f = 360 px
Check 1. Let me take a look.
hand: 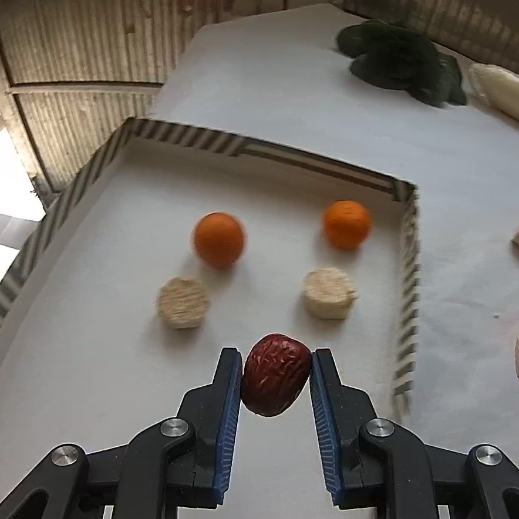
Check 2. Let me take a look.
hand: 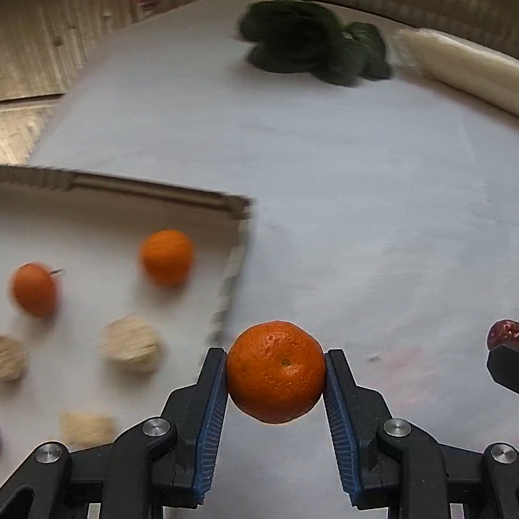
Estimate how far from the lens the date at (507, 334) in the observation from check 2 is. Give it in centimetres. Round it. The camera is 13 cm from the date at (507, 334) in the observation from check 2.
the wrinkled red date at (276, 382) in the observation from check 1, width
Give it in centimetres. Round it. About 2 cm across.
